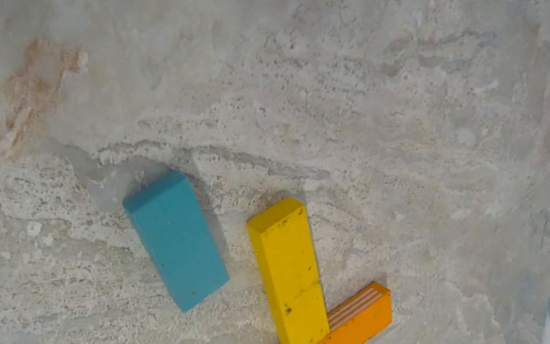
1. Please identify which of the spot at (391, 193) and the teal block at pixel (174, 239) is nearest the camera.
The nearer one is the teal block at pixel (174, 239).
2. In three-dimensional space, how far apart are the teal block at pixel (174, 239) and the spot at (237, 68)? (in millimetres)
Around 78 mm, point to point.
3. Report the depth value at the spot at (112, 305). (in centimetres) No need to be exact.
18 cm or so.
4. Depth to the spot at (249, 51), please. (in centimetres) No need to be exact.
20 cm or so.
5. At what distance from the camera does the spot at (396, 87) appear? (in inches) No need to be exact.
Depth: 10 in.
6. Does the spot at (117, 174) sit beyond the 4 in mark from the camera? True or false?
true
